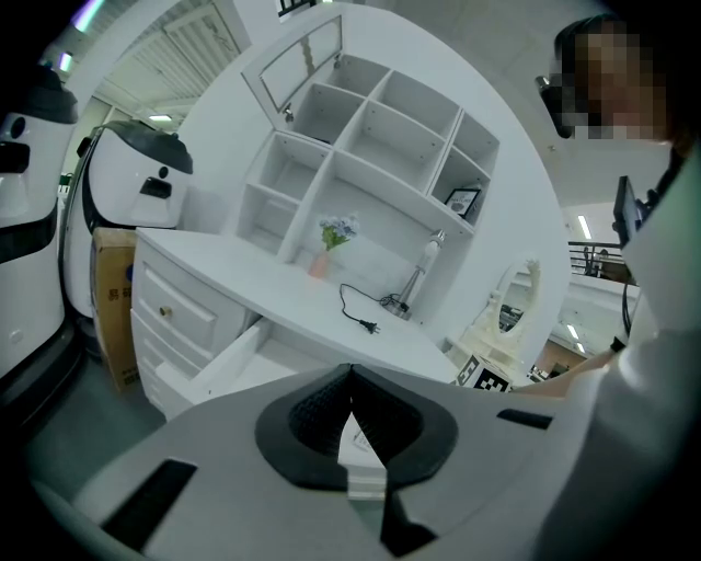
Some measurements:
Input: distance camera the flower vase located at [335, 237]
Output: 65 centimeters from the camera.
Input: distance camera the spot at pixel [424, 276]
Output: 86 centimeters from the camera.
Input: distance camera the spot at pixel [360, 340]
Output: 35 centimeters from the camera.
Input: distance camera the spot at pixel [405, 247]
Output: 86 centimeters from the camera.
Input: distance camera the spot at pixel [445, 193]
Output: 76 centimeters from the camera.
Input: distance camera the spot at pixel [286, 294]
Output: 38 centimeters from the camera.
